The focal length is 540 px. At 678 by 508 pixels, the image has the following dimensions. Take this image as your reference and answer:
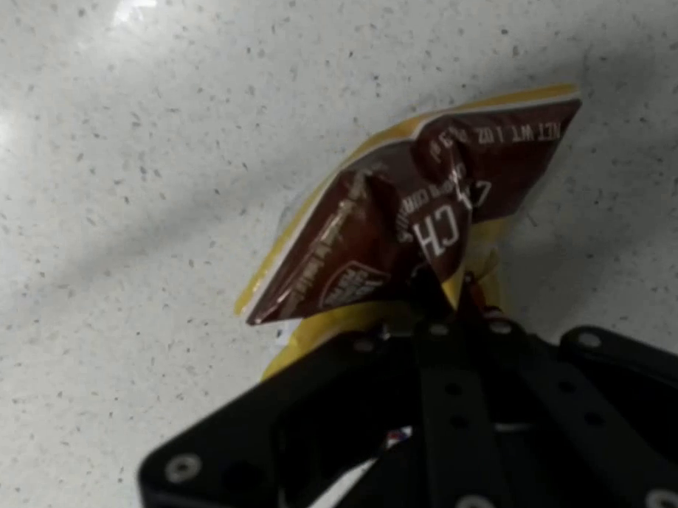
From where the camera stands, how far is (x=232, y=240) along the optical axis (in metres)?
0.211

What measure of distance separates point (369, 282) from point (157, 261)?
0.357 ft

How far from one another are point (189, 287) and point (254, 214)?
42 mm

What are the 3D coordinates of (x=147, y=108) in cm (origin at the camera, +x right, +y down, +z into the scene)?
(-7.0, -5.3, 19.6)

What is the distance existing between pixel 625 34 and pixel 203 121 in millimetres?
149

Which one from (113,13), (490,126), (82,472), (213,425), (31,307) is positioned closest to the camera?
(213,425)

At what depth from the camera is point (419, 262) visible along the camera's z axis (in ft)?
0.470

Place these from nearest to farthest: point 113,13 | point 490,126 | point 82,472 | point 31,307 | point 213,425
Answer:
1. point 213,425
2. point 490,126
3. point 113,13
4. point 31,307
5. point 82,472

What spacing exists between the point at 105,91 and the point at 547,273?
0.179 meters

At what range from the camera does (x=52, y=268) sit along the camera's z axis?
0.219 meters

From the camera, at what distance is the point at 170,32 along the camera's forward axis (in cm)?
18.6

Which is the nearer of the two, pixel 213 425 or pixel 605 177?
pixel 213 425

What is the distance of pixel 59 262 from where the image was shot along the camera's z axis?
0.716 feet

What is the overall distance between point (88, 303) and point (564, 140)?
0.197 metres

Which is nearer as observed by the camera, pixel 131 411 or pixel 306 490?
pixel 306 490

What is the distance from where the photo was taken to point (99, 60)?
0.191 meters

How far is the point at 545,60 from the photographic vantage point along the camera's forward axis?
18.3 centimetres

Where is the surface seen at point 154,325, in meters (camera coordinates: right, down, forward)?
(-0.077, 0.030, 0.226)

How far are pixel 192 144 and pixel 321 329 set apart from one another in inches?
3.72

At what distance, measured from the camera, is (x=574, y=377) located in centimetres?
10.0

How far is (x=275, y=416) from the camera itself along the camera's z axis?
98 mm

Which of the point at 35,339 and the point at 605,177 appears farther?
the point at 35,339

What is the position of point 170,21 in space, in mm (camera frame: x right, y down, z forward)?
(-58, -81, 185)
